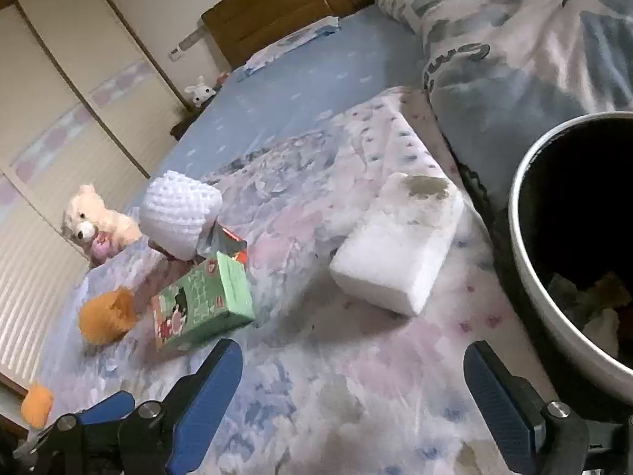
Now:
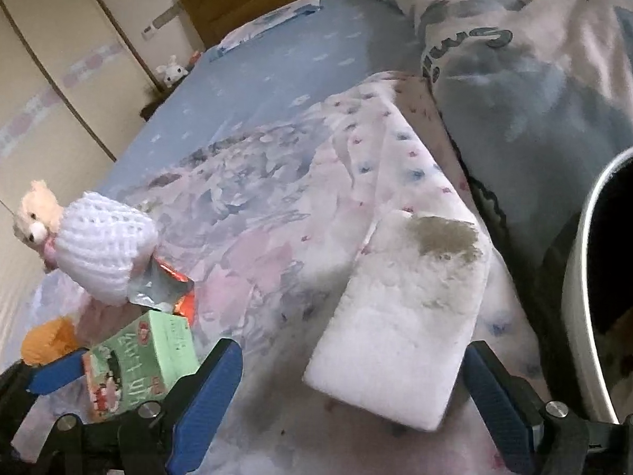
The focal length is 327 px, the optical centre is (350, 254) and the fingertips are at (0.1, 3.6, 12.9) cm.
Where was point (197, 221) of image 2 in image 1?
[245, 205]
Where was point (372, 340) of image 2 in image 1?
[375, 242]
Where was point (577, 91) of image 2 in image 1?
[538, 87]
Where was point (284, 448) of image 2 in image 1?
[313, 337]
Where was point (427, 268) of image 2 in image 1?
[412, 203]
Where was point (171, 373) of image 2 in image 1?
[231, 294]
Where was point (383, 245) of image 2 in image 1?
[385, 192]
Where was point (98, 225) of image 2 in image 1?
[180, 192]
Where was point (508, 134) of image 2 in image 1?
[482, 126]
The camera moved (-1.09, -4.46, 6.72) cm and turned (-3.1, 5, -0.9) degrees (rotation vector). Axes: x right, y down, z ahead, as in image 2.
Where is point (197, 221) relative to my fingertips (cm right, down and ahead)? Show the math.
In image 1: (245, 205)
Lens distortion: noticeable, but triangulation still works here
With the camera's turn undone = (245, 205) rotated by (3.1, -5, 0.9) degrees = (212, 183)
Shift in y = 183 − 221 = -38 px
Pixels from centre = 183 − 254 = -71 px
Depth = (focal length × move down − pixels from centre × move ahead) / shift = (327 × (-4.46) − (-71) × 6.72) / (-38) = (-1458.42 − (-477.12)) / (-38) = -981.3 / (-38) = 25.8 cm
Right of the camera ≈ -13.2 cm
Down from the camera ≈ -2.9 cm
From the fingertips = (right, down, depth) − fingertips = (-13.2, -2.9, 25.8) − (0.1, 3.6, 12.9) = (-13.3, -6.5, 12.9) cm
Between the fingers? no
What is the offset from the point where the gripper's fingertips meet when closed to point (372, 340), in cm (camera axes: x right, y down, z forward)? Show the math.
In image 1: (375, 242)
Lens distortion: small
With the camera's turn undone = (375, 242) rotated by (3.1, -5, 0.9) degrees = (347, 224)
Shift in y = 224 − 340 = -116 px
Pixels from centre = 224 − 254 = -30 px
Depth = (focal length × move down − pixels from centre × move ahead) / shift = (327 × (-4.46) − (-30) × 6.72) / (-116) = (-1458.42 − (-201.6)) / (-116) = -1256.82 / (-116) = 10.8 cm
Right of the camera = (x − centre x) × depth / focal length = (372 − 350) × 10.8 / 327 = 0.7 cm
Down from the camera = (y − centre y) × depth / focal length = (340 − 254) × 10.8 / 327 = 2.8 cm
From the fingertips = (right, down, depth) − fingertips = (0.7, 2.8, 10.8) − (0.1, 3.6, 12.9) = (0.6, -0.8, -2.1) cm
Between the fingers? maybe
